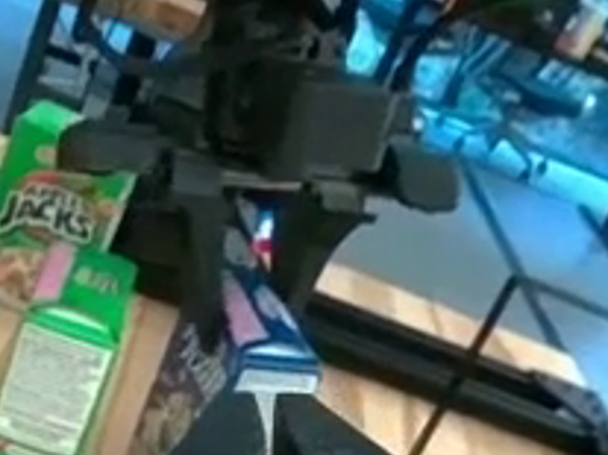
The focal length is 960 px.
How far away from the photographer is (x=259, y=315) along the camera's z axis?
0.432 m

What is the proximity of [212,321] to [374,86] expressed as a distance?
12.7 centimetres

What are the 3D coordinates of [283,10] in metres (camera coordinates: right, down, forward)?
(-0.010, -0.094, 0.426)

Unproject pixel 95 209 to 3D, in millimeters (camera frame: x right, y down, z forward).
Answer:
(-124, -10, 560)

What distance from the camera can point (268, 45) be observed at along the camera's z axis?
0.422m

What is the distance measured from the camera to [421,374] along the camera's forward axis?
0.712 meters

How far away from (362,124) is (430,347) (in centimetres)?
38.8

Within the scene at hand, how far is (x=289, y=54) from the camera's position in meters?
0.424

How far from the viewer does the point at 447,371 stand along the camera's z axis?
744 mm

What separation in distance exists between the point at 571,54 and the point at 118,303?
4.237 metres

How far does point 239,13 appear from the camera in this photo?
16.97 inches

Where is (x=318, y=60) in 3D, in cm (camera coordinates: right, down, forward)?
(0.5, -7.3, 42.9)

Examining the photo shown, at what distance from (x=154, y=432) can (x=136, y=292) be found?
0.207m

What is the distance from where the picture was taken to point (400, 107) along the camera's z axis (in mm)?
405

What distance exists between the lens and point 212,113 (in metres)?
0.427

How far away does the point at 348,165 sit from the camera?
1.333ft

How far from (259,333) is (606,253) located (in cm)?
408.9

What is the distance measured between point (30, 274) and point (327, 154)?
0.256 m
